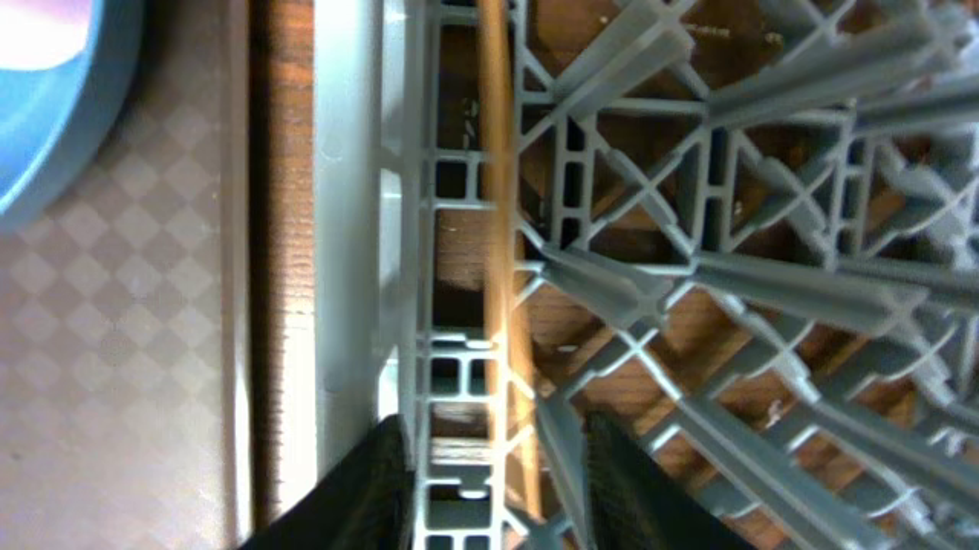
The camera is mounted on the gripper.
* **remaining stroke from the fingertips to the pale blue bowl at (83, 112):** 6 cm
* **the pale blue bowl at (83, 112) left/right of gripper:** Left
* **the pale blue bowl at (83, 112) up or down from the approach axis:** Up
